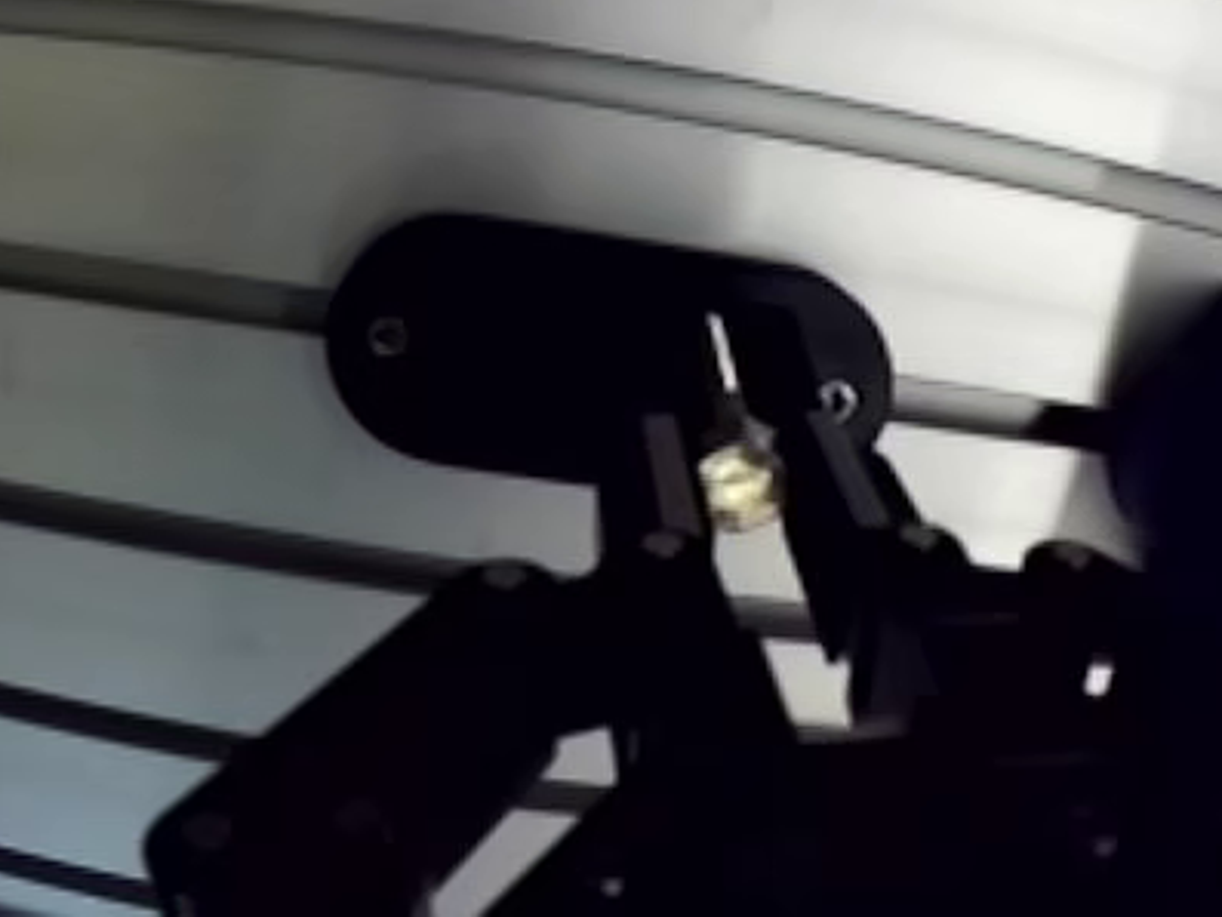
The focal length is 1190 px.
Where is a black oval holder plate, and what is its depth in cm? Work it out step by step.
Pixel: (500, 321)
Edges: (590, 480), (625, 242)
Span in pixels = √((625 − 590)² + (480 − 242)²) = 241 px
Actual span ≈ 4.3 cm
Depth = focal length × actual span ÷ span in pixels = 1190 × 4.3 ÷ 241 = 21.2 cm
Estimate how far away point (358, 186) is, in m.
0.212
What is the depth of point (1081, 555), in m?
0.131
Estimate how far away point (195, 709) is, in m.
0.239
